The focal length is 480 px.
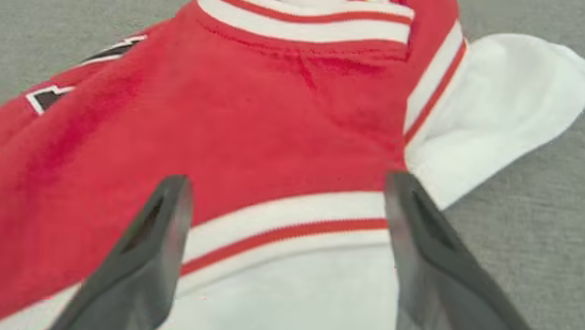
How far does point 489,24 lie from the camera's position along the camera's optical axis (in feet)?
0.882

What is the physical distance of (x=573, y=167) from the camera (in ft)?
0.673

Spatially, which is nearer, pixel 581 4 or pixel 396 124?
pixel 396 124

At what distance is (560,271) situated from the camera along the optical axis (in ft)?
0.585

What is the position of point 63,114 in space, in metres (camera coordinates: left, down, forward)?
(0.081, -0.018, 0.166)

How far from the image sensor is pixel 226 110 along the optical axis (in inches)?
6.98

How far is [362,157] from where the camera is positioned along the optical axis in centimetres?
17.2

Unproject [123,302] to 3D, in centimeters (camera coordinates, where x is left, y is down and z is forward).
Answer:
(2.6, 2.1, 7.4)

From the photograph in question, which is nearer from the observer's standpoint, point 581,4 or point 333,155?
point 333,155

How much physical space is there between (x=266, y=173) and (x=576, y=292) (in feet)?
0.381

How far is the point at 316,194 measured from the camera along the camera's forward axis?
0.163 meters

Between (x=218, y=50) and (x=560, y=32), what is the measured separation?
0.190 m

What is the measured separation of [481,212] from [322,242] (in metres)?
0.074

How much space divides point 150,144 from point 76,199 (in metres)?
0.031

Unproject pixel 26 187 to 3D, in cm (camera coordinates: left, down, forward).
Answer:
(8.6, 0.7, 15.2)

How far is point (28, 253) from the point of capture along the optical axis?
0.467 ft

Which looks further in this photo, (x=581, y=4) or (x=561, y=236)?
(x=581, y=4)

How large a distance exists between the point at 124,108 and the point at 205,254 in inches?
2.55

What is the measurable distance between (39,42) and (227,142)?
157 millimetres

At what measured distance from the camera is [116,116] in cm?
17.3

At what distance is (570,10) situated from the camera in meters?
0.278
